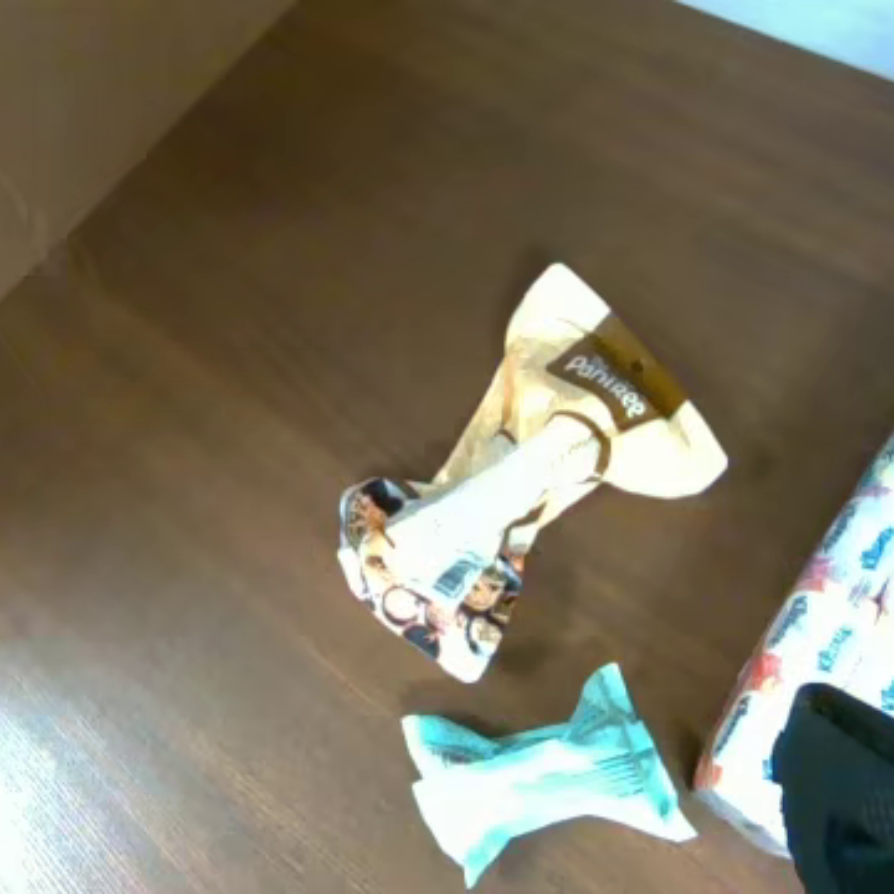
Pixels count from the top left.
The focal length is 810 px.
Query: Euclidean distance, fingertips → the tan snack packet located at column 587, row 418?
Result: 14 in
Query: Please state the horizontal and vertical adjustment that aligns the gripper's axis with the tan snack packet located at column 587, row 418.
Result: right by 4 in / down by 4 in
